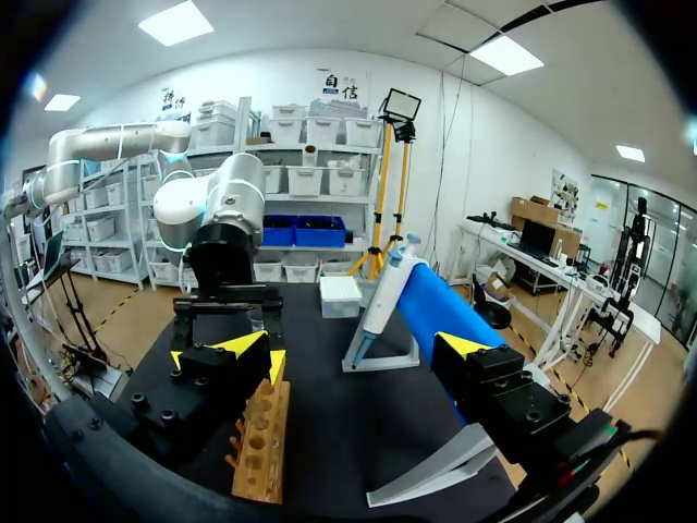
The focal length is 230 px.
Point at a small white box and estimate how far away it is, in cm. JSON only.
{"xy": [340, 291], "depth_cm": 61.6}
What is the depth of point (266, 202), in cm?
223.1
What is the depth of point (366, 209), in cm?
234.3
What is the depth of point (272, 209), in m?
2.277
